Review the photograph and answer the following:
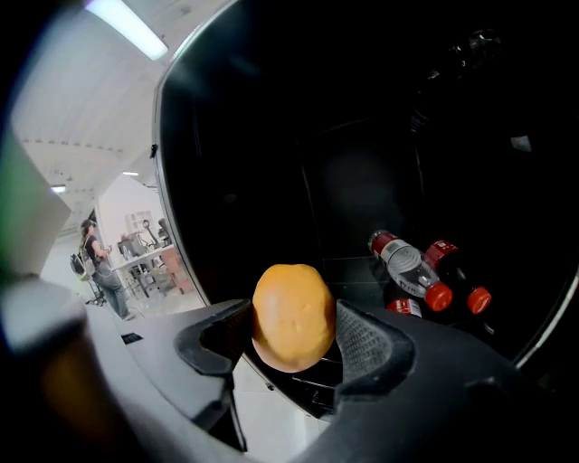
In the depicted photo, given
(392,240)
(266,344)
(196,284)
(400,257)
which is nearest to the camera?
(266,344)

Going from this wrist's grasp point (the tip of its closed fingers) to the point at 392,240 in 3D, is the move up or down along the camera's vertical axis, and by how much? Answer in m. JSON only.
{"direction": "up", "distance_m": 0.037}

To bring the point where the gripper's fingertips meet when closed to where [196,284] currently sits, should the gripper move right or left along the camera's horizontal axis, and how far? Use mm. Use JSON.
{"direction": "left", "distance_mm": 106}

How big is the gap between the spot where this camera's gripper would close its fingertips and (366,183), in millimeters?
317

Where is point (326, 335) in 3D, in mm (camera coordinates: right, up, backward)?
(24, -71, -80)

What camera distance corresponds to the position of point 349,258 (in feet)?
1.198

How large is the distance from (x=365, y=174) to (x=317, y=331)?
33.6cm

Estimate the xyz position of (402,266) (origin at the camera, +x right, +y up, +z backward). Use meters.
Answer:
(0.186, -0.058, -0.191)

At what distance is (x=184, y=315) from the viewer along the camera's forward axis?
0.175 feet

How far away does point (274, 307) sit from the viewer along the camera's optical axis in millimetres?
84

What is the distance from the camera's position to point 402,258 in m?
0.196

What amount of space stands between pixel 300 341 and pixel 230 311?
0.161 ft

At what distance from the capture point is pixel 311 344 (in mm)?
75

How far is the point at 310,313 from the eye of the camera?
83 millimetres

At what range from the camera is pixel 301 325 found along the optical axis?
0.260 feet

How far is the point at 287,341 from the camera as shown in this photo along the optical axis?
0.075m

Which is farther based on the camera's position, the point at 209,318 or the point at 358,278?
the point at 358,278

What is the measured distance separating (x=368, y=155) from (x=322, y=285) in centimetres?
32.3

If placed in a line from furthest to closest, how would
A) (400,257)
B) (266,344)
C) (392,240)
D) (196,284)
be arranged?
(392,240) > (400,257) > (196,284) > (266,344)

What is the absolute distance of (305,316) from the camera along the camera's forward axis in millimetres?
82

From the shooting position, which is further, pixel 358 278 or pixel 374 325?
pixel 358 278

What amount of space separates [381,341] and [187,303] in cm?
248.4

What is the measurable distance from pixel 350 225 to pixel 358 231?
0.089 feet

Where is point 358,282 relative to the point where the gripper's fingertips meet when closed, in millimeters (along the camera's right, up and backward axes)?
(203, -96, -258)

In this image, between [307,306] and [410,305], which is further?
[410,305]

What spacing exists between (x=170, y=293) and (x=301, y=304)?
10.063 feet

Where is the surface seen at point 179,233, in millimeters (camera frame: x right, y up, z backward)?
(-114, -2, -116)
